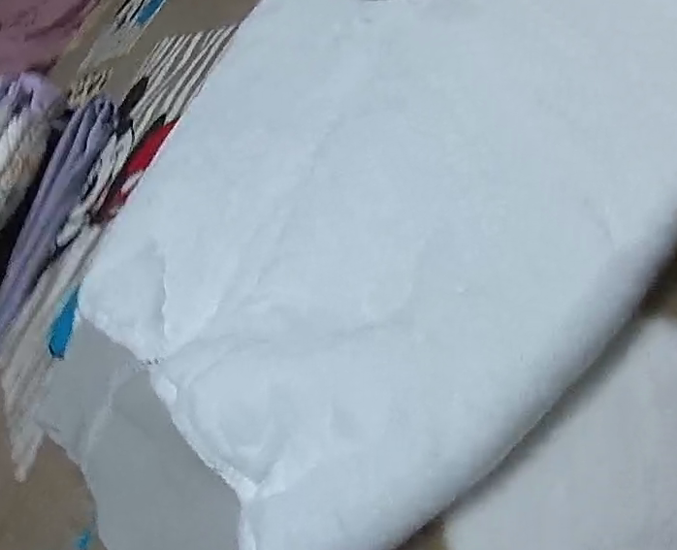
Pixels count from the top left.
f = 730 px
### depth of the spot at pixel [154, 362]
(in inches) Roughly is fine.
10 inches

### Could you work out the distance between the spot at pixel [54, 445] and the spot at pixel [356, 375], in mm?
212 millimetres

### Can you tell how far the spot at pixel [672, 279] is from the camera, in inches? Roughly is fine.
6 inches

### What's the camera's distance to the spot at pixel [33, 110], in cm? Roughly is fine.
56 centimetres

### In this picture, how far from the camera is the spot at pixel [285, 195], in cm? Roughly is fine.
25 centimetres

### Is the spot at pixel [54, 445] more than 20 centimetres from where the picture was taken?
yep

